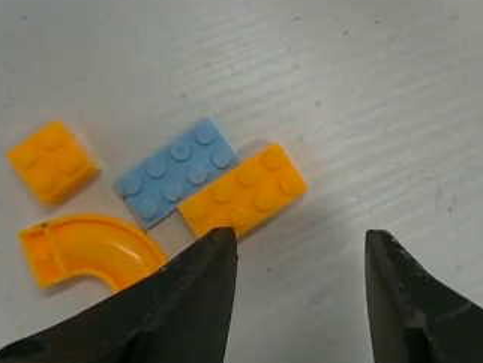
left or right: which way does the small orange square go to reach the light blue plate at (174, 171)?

Right.

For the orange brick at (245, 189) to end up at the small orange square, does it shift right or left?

Left.

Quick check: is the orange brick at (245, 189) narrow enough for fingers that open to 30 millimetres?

Yes.

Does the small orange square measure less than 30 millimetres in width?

Yes.

